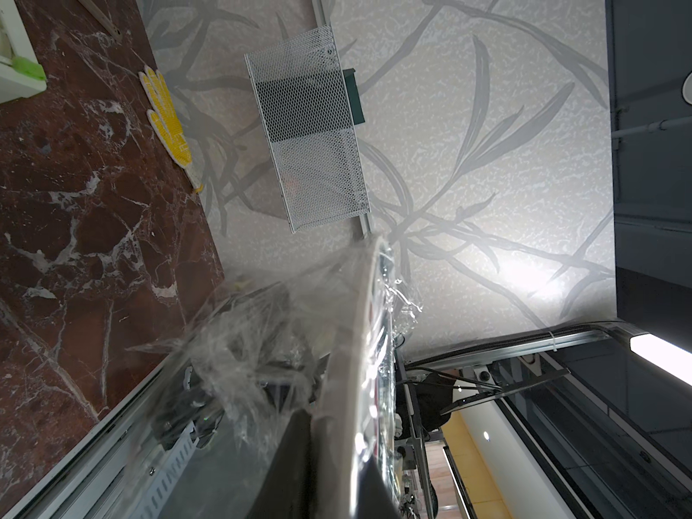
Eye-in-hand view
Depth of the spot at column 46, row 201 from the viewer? 11.9 inches
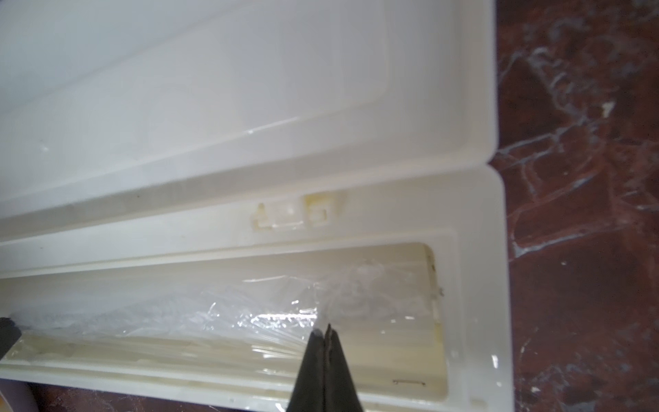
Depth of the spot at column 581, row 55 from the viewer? 4.3 inches
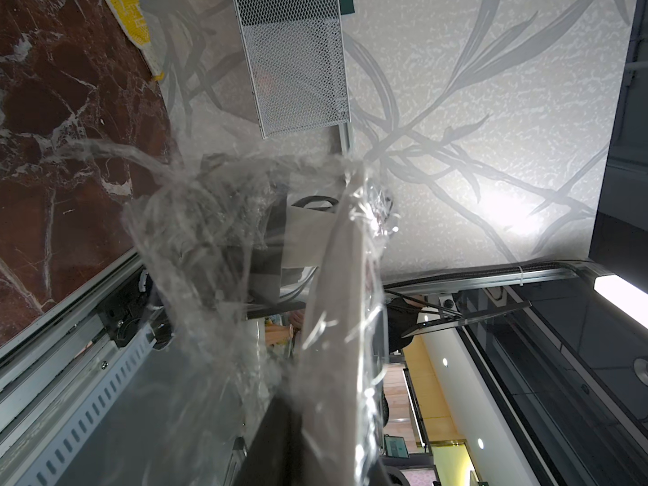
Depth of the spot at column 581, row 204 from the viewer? 29.5 inches
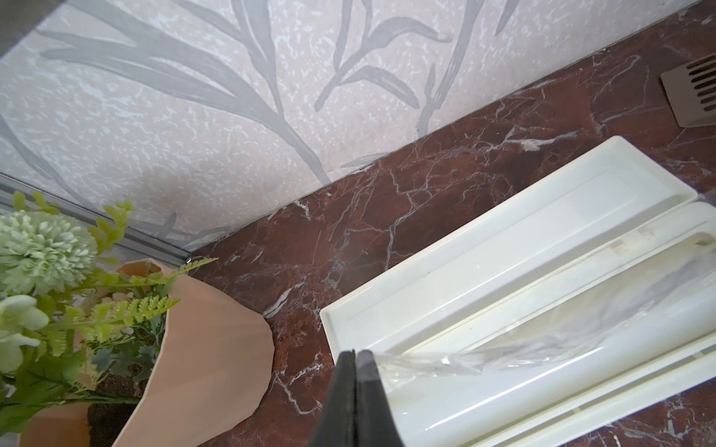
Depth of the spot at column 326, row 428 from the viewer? 2.4 inches
